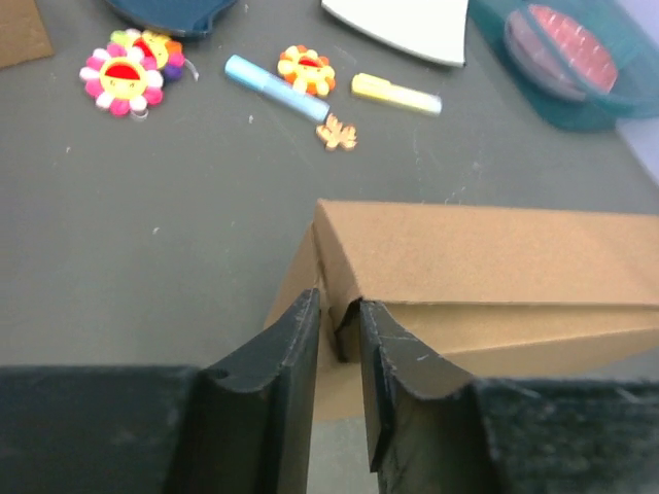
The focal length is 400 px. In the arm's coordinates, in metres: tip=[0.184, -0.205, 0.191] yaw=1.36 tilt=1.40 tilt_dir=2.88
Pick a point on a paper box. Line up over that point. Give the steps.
Paper box: pixel (513, 292)
Where the gripper would land: (337, 299)
Gap right in the image ≈ 0.073 m
Gap up in the image ≈ 0.008 m
Image right, in the arm's axes = (cos(yaw), sin(yaw)) = (cos(1.36), sin(1.36)) = (0.209, 0.978)
Image up, in the arm's axes = (-sin(yaw), cos(yaw)) = (-0.978, 0.209)
Move = gap right * image right + gap up * image up = 0.073 * (0.209, 0.978) + 0.008 * (-0.978, 0.209) = (0.007, 0.073) m
Goal = tip + move = (0.184, -0.205) + (0.007, 0.073) = (0.191, -0.132) m
Length of the move = sqrt(0.007^2 + 0.073^2) = 0.073 m
Already lined up (within 0.02 m)? 0.073 >= 0.02, so no
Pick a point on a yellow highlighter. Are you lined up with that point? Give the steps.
Yellow highlighter: pixel (369, 86)
Where the gripper would land: (337, 299)
Gap right in the image ≈ 0.087 m
Gap up in the image ≈ 0.347 m
Image right, in the arm's axes = (cos(yaw), sin(yaw)) = (cos(1.36), sin(1.36)) = (0.209, 0.978)
Image up, in the arm's axes = (-sin(yaw), cos(yaw)) = (-0.978, 0.209)
Move = gap right * image right + gap up * image up = 0.087 * (0.209, 0.978) + 0.347 * (-0.978, 0.209) = (-0.321, 0.158) m
Goal = tip + move = (0.184, -0.205) + (-0.321, 0.158) = (-0.137, -0.047) m
Length of the move = sqrt((-0.321)^2 + 0.158^2) = 0.358 m
Lined up (within 0.02 m)? 0.358 >= 0.02, so no
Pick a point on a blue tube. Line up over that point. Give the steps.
Blue tube: pixel (248, 74)
Where the gripper would land: (337, 299)
Gap right in the image ≈ -0.051 m
Gap up in the image ≈ 0.312 m
Image right, in the arm's axes = (cos(yaw), sin(yaw)) = (cos(1.36), sin(1.36)) = (0.209, 0.978)
Image up, in the arm's axes = (-sin(yaw), cos(yaw)) = (-0.978, 0.209)
Move = gap right * image right + gap up * image up = -0.051 * (0.209, 0.978) + 0.312 * (-0.978, 0.209) = (-0.316, 0.015) m
Goal = tip + move = (0.184, -0.205) + (-0.316, 0.015) = (-0.132, -0.190) m
Length of the move = sqrt((-0.316)^2 + 0.015^2) = 0.316 m
Already lined up (within 0.02 m)? 0.316 >= 0.02, so no
